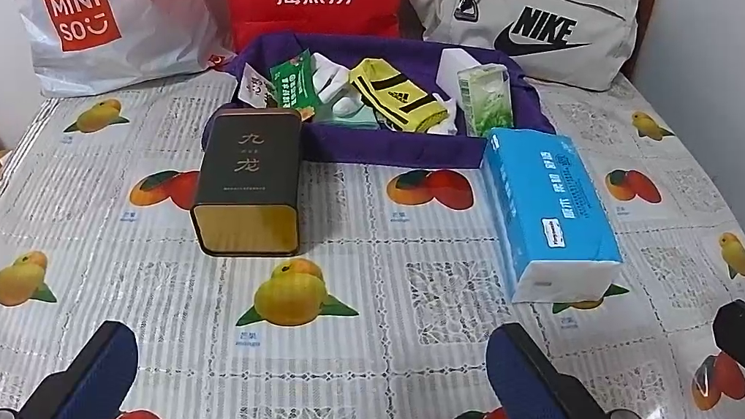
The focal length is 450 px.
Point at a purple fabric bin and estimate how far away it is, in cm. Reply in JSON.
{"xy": [357, 150], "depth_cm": 42.8}
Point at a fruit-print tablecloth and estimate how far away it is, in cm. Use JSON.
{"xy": [319, 338], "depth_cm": 31.0}
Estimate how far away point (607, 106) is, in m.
0.53
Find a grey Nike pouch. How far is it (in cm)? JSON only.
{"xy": [527, 15], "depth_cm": 51.4}
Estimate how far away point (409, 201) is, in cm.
40.5
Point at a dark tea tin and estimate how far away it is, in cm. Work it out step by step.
Position in the image: (250, 179)
Edge pixels: (200, 179), (298, 182)
Size in the image = sqrt((298 - 200)**2 + (182 - 179)**2) = 98 px
Real size ~ 7.6 cm
Depth = focal length * real size / size in the image = 450 * 7.6 / 98 = 34.9 cm
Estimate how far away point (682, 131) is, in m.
0.59
